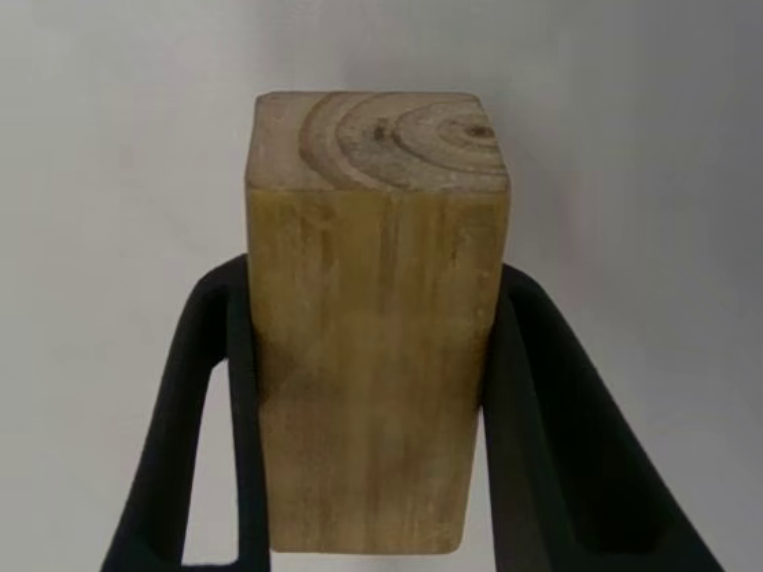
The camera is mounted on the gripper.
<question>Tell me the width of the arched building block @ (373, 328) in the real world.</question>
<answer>1.1 inches</answer>
